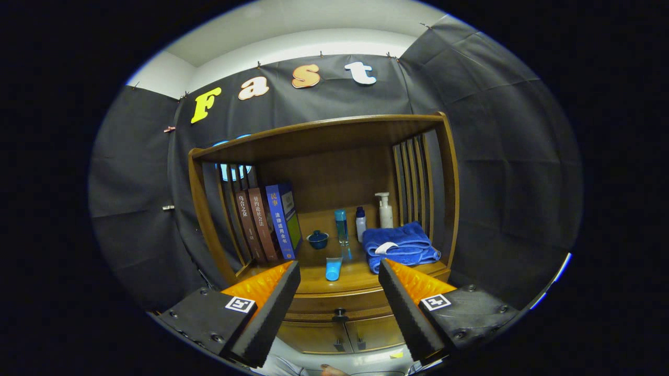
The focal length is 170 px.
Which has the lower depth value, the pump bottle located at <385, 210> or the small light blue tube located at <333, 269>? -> the small light blue tube
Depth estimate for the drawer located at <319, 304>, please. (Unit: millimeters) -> roughly 308 millimeters
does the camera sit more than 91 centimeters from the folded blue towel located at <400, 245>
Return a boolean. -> false
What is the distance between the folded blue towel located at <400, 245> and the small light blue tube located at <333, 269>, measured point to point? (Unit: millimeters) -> roughly 185 millimeters
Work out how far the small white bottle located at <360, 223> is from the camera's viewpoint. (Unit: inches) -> roughly 23.6 inches
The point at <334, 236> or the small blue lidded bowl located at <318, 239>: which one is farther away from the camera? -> the point at <334, 236>
